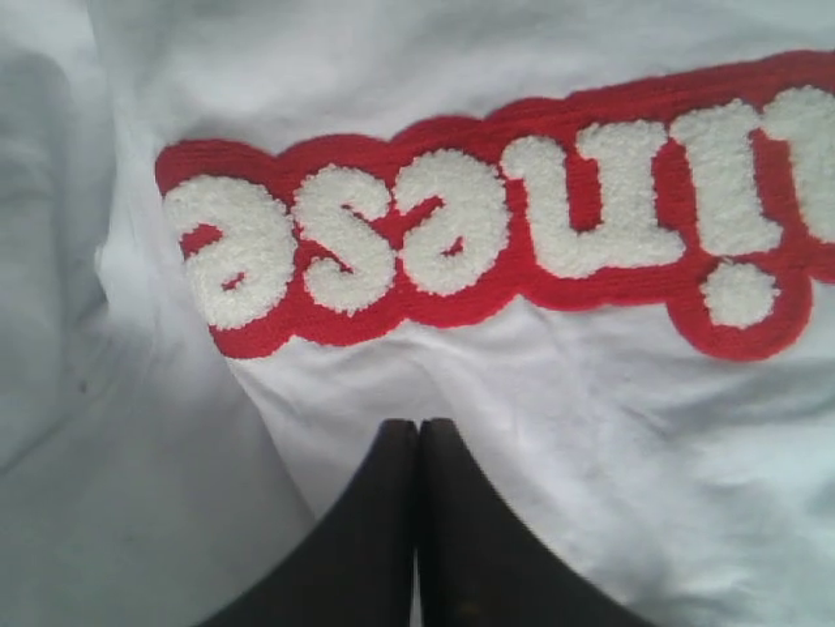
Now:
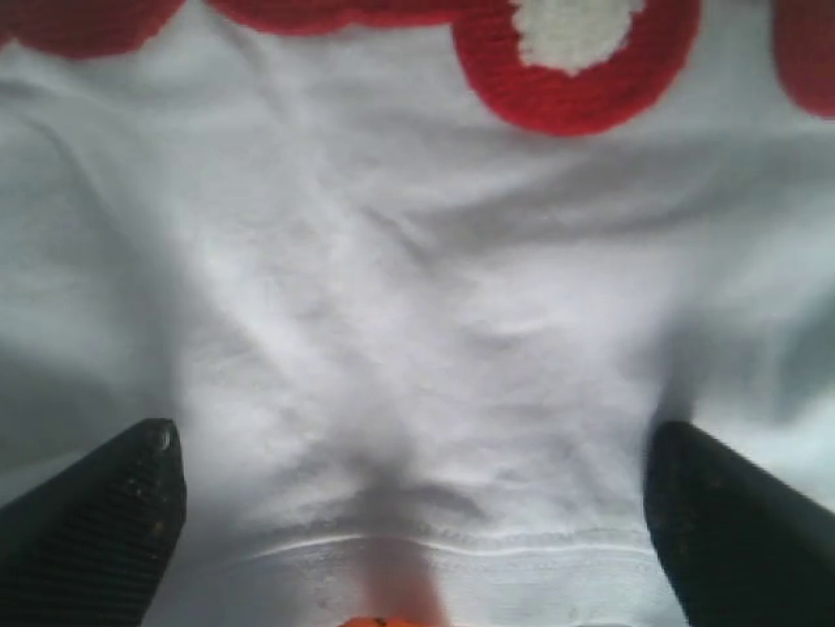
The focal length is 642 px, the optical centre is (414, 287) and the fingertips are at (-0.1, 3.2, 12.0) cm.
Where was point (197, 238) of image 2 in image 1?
[514, 427]
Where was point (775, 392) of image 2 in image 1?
out of view
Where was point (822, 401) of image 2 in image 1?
out of view
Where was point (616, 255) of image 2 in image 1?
[791, 433]
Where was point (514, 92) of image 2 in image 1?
[708, 338]
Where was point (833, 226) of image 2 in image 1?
out of view
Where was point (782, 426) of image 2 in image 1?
out of view
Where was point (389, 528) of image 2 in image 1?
out of view
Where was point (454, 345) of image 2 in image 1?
[693, 493]
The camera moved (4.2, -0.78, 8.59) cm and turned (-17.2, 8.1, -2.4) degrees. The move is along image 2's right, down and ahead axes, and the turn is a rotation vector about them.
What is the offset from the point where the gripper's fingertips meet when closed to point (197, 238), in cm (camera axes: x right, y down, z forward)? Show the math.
Match in image 1: (514, 427)
Lens distortion: small
With the camera's turn undone = (514, 427) rotated by (17.2, -8.1, 2.4) degrees = (419, 233)
Parallax in x = 419 − 197 = 222 px
Pixels from centre = 419 − 414 = 5 px
Depth = (focal length × move right − pixels from centre × move ahead) ÷ parallax = (642 × 4.2 − 5 × 8.59) ÷ 222 = (2696.4 − 42.95) ÷ 222 = 2653.45 ÷ 222 = 12.0 cm
Right of the camera = (x − centre x) × depth ÷ focal length = (197 − 414) × 12.0 ÷ 642 = -4.1 cm
Down from the camera = (y − centre y) × depth ÷ focal length = (238 − 287) × 12.0 ÷ 642 = -0.9 cm
From the fingertips = (right, down, depth) − fingertips = (-4.1, -0.9, 12.0) − (-0.1, 3.2, 12.0) = (-4.0, -4.1, 0.0) cm
Between the fingers? no
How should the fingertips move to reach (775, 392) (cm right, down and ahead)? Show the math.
Match in image 1: out of view, so can't triangulate
Estimated depth ≈ 11.6 cm
Right of the camera = (x − centre x) × depth ÷ focal length = (775 − 414) × 11.6 ÷ 642 = 6.5 cm
Down from the camera = (y − centre y) × depth ÷ focal length = (392 − 287) × 11.6 ÷ 642 = 1.9 cm
From the fingertips = (right, down, depth) − fingertips = (6.5, 1.9, 11.6) − (-0.1, 3.2, 12.0) = (6.6, -1.3, -0.4) cm
Between the fingers? no
